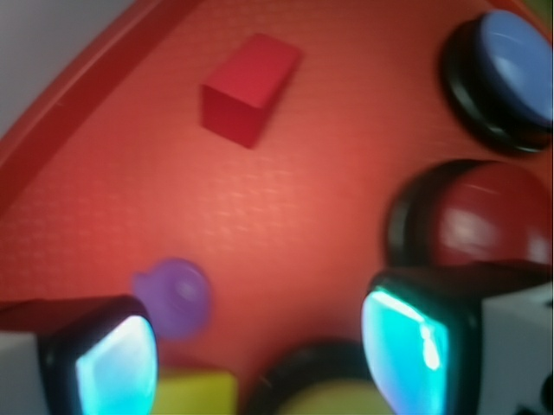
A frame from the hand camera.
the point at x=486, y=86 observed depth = 0.135 metres
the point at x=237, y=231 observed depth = 0.137 metres
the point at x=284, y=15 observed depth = 0.157 metres
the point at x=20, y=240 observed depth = 0.130 metres
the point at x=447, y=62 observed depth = 0.153 metres
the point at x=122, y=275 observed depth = 0.131 metres
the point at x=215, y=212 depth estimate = 0.137 metres
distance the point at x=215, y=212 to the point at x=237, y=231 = 0.014 metres
